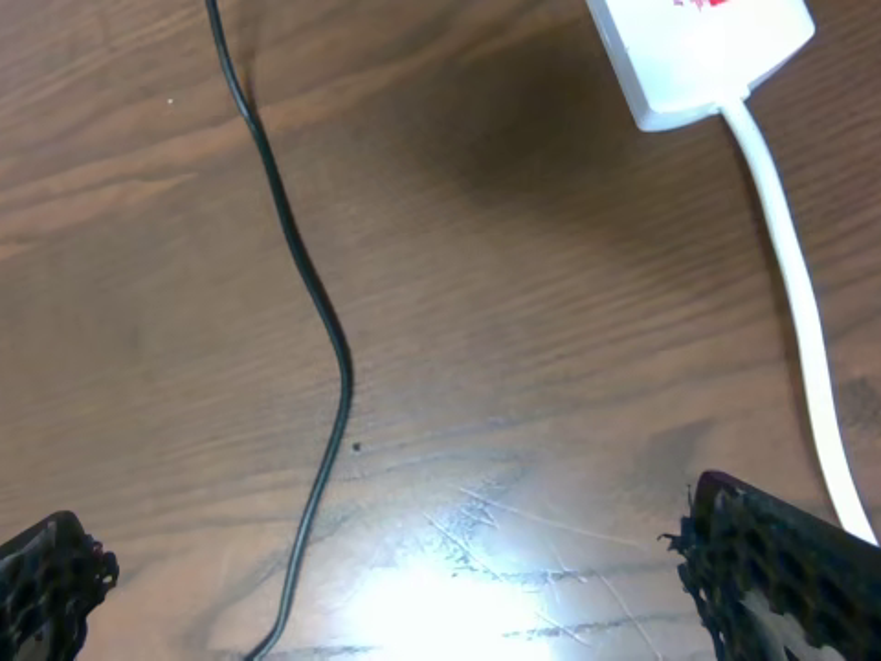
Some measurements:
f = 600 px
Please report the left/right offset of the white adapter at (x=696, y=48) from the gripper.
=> Right 12.1 cm.
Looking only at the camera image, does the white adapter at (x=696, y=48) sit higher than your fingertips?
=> Yes.
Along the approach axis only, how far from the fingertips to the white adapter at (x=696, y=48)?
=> 17.1 cm.
